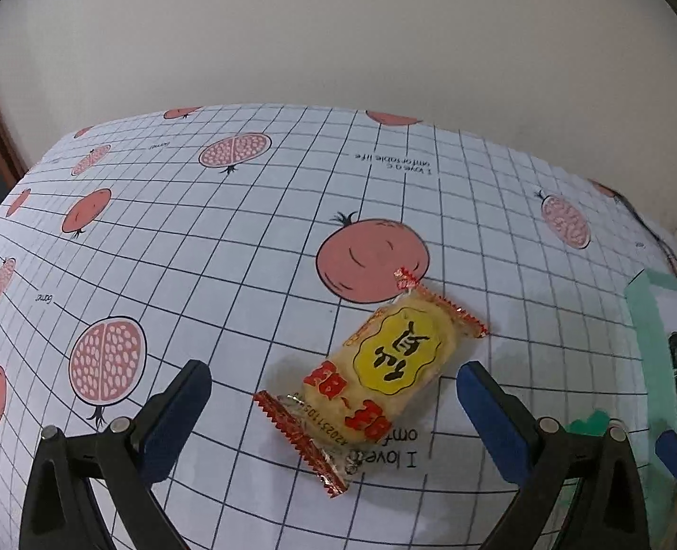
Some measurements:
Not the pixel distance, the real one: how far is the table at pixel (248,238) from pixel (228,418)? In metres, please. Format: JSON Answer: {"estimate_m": 0.112}
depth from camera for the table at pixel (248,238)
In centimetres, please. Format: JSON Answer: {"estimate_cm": 18.3}
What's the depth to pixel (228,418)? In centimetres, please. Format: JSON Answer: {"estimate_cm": 12.0}
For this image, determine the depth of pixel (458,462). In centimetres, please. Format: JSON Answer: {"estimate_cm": 10.8}
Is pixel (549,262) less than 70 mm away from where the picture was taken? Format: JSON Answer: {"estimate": false}
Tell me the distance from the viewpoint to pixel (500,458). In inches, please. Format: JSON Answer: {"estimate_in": 2.6}
